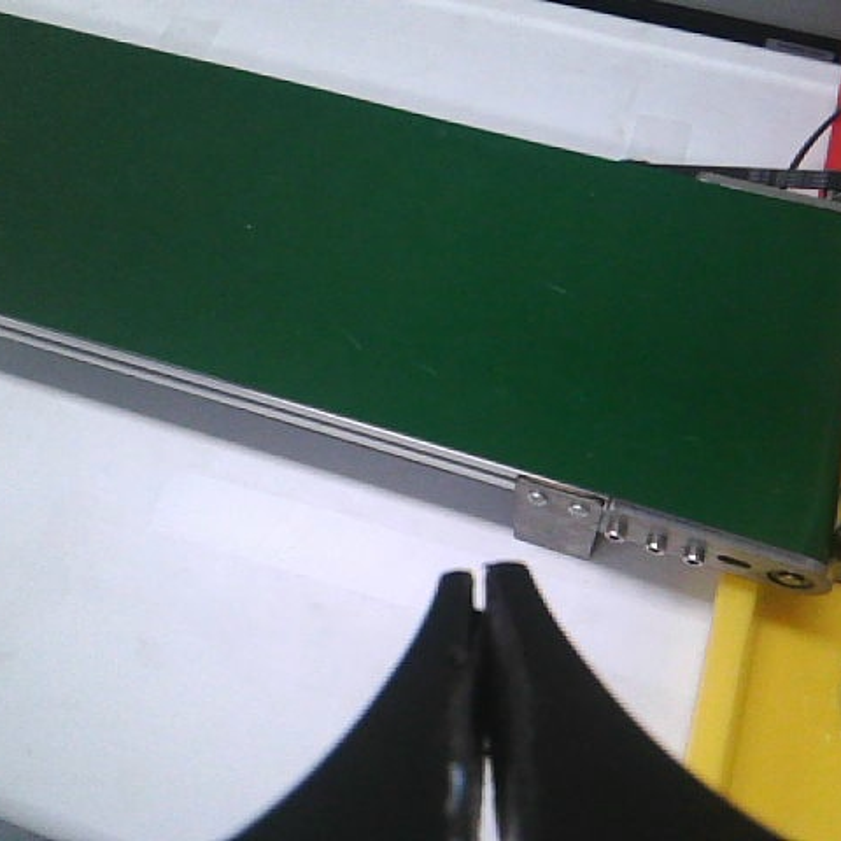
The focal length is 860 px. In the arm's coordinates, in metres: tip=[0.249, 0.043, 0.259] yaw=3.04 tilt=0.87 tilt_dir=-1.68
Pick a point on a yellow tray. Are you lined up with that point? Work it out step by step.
Yellow tray: pixel (771, 745)
Where the gripper would land if lowered straight down: (498, 798)
Offset right in the image ≈ 0.105 m
Offset up in the image ≈ 0.018 m
Image right, in the arm's axes = (cos(yaw), sin(yaw)) = (cos(3.04), sin(3.04)) = (-0.995, 0.101)
Image up, in the arm's axes = (-sin(yaw), cos(yaw)) = (-0.101, -0.995)
Move = offset right · image right + offset up · image up = 0.105 · (-0.995, 0.101) + 0.018 · (-0.101, -0.995) = (-0.106, -0.007) m
Target = tip + move = (0.249, 0.043) + (-0.106, -0.007) = (0.143, 0.036) m
Length of the move = √((-0.106)² + (-0.007)²) = 0.106 m
Lined up (within 0.02 m)? 0.106 ≥ 0.02, so no
